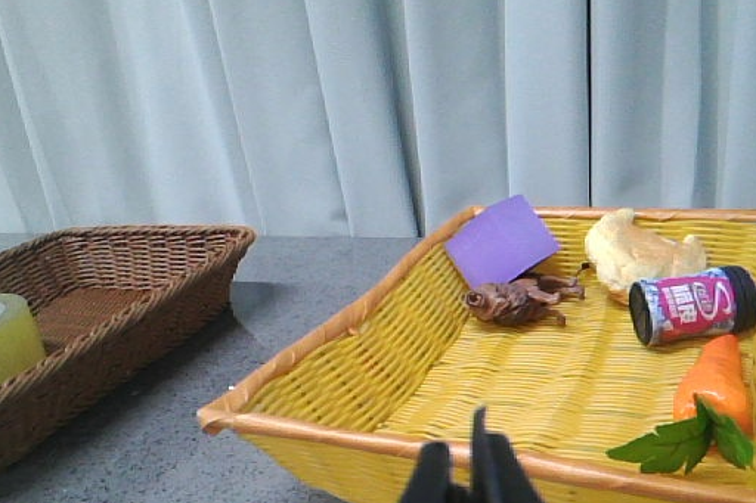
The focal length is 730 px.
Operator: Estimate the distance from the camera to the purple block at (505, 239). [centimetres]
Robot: 59 centimeters
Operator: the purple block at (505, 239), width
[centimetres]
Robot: 8 centimeters
